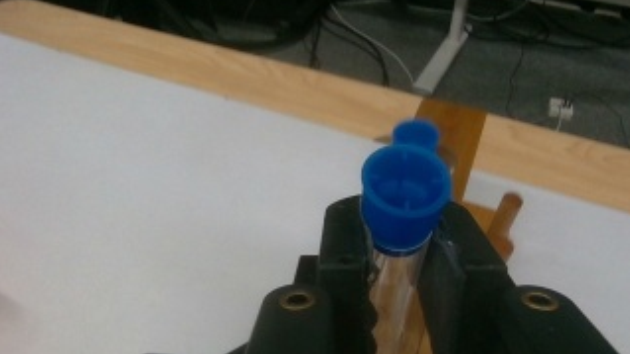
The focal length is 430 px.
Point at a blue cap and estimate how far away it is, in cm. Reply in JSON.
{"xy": [395, 159], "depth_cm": 8.1}
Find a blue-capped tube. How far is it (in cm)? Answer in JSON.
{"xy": [405, 198], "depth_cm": 8.4}
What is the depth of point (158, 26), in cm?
145.3
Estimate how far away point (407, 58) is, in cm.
158.5
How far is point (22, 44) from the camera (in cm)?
43.3
